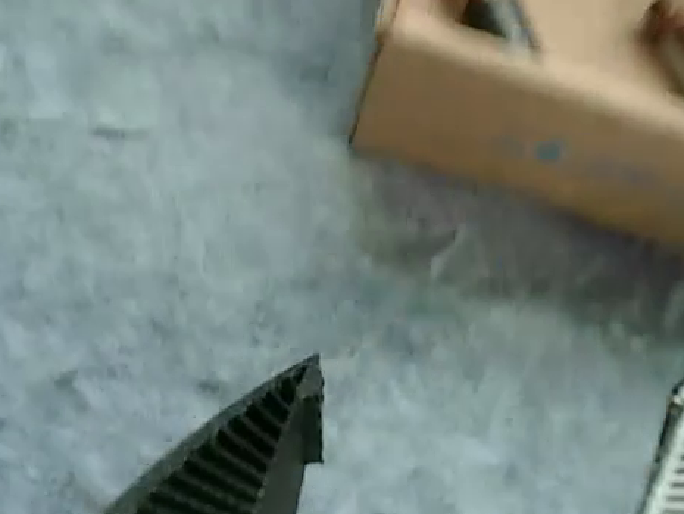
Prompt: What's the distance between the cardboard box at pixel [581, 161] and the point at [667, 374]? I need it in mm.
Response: 61

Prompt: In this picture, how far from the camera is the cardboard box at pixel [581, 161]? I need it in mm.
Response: 157

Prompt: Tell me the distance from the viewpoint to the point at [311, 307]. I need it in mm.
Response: 166

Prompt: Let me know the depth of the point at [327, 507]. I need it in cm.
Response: 15.0

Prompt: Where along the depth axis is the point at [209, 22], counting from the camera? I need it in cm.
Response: 19.4

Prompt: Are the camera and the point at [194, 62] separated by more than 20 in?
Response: No

